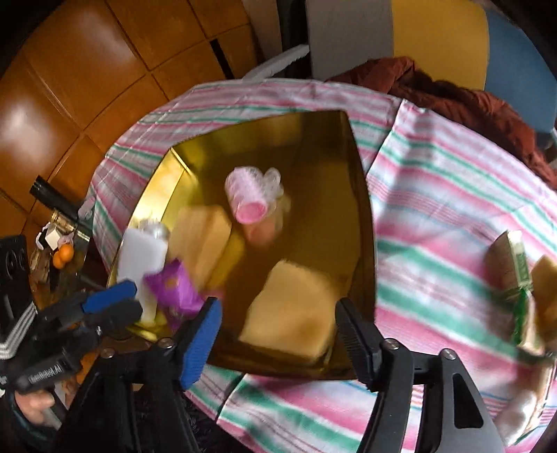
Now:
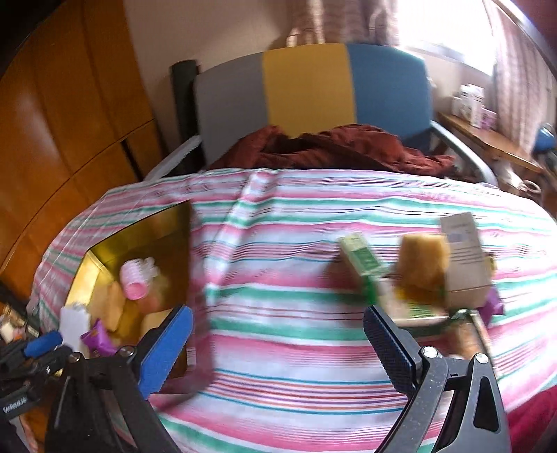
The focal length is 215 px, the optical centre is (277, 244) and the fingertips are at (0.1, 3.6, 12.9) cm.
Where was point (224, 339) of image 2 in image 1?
[381, 311]
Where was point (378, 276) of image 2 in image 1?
[529, 292]
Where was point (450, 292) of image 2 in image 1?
out of view
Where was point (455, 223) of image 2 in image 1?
out of view
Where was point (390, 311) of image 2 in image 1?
[527, 333]
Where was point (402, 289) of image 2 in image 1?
[538, 313]
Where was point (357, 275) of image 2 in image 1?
[511, 279]
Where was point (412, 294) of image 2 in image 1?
[540, 322]
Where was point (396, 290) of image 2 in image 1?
[535, 313]
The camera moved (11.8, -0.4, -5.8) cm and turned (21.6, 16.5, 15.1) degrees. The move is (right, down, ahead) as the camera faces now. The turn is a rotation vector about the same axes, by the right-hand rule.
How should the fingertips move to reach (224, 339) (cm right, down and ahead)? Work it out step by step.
In image 1: (381, 311)
Lens distortion: too large to triangulate
Depth by eye ≈ 21.1 cm
Right of the camera ≈ -5.7 cm
Down from the camera ≈ 10.3 cm
From the fingertips = (right, down, depth) - fingertips = (-5.7, 10.3, 21.1) - (0.1, 3.6, 12.9) = (-5.8, 6.7, 8.2) cm
Between the fingers? no
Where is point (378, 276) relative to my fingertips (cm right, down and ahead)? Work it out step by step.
In image 1: (529, 292)
Lens distortion: too large to triangulate
Depth by eye ≈ 19.9 cm
Right of the camera ≈ 10.3 cm
Down from the camera ≈ 3.3 cm
From the fingertips = (right, down, depth) - fingertips = (10.3, 3.3, 19.9) - (0.1, 3.6, 12.9) = (10.2, -0.3, 7.0) cm
Between the fingers? no
